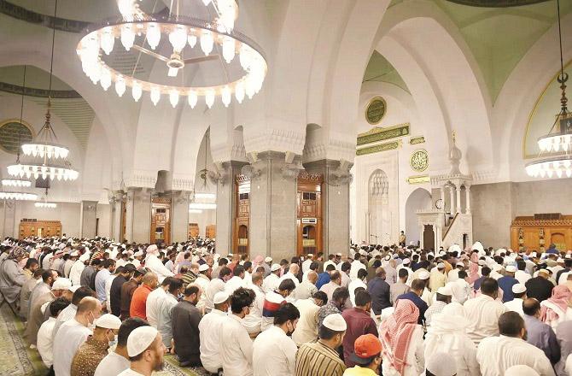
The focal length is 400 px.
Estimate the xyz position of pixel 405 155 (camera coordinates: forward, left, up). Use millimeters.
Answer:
(15523, -4606, 1238)

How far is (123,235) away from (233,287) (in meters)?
11.5

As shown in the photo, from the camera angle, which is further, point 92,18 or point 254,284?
point 92,18

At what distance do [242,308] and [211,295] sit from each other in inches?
68.9

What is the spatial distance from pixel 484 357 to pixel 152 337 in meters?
1.91

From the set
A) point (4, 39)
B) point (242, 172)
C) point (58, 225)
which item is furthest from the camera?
point (58, 225)

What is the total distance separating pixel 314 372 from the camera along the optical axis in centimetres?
214

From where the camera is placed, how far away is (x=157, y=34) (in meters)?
4.51

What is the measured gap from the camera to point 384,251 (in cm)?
962

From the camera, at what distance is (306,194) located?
28.8 feet

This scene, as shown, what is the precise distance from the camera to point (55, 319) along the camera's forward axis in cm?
343

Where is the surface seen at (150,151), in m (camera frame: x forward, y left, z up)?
(13.27, 4.47, 1.20)

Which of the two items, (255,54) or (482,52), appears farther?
(482,52)

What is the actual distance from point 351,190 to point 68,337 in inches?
613

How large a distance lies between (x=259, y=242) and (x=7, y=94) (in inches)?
596

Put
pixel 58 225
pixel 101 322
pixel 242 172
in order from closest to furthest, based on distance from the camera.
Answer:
1. pixel 101 322
2. pixel 242 172
3. pixel 58 225

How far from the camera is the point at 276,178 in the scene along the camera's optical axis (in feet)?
26.5

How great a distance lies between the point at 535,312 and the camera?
9.28 feet

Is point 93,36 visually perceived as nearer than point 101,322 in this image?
No

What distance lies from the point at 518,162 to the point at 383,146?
17.6 feet

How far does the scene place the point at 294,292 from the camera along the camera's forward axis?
4410 millimetres

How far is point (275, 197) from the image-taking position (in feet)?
26.3

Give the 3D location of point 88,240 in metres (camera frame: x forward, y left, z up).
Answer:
(15.18, 7.47, -1.99)
